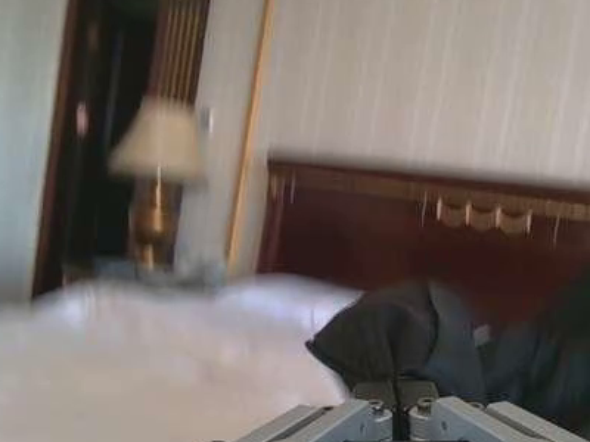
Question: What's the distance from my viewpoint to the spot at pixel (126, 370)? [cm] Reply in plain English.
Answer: From the viewpoint of this photo, the spot at pixel (126, 370) is 119.3cm away.

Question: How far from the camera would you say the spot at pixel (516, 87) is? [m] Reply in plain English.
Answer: From the lens, the spot at pixel (516, 87) is about 2.005m away.

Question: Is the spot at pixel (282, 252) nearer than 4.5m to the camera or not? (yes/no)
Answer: Yes

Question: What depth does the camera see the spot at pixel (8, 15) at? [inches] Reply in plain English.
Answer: The estimated depth of the spot at pixel (8, 15) from the camera is 135.8in.

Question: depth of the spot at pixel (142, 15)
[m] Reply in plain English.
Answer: The spot at pixel (142, 15) has a depth from the camera of 3.795m.

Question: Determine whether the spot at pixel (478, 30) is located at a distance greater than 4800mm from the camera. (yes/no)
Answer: No

